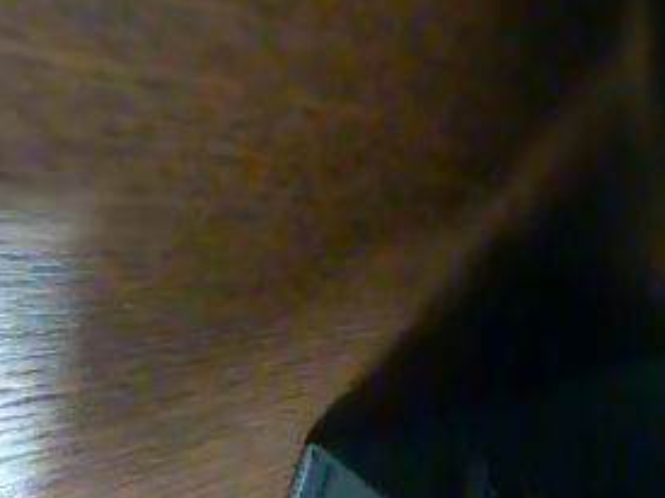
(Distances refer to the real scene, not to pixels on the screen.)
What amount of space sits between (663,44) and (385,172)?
75 millimetres

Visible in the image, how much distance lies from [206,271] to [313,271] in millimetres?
18

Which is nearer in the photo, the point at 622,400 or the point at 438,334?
the point at 438,334

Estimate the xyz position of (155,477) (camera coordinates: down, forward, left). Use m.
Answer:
(0.031, 0.116, 0.023)

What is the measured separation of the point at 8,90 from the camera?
0.082m

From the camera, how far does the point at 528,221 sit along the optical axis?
147mm

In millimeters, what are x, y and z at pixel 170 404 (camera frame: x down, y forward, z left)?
(21, 112, 21)

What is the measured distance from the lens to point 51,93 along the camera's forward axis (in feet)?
0.277

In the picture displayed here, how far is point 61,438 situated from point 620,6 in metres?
0.113

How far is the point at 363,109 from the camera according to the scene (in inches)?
4.35

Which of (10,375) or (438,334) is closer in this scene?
(10,375)

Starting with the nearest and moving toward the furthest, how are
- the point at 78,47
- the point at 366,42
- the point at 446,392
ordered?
the point at 78,47 → the point at 366,42 → the point at 446,392

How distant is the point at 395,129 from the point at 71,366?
0.053 meters

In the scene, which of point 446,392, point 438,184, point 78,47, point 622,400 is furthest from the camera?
point 622,400

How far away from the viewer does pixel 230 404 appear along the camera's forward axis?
11.9 cm

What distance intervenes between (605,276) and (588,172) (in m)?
0.034

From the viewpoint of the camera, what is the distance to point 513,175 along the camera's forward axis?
0.138 m

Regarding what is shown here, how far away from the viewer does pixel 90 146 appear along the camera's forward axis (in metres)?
0.089

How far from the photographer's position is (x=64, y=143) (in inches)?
3.44

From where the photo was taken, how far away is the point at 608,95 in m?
0.146

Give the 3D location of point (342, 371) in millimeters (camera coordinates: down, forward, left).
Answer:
(20, 131, -2)

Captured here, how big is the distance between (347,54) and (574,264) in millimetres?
84

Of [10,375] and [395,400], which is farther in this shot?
[395,400]
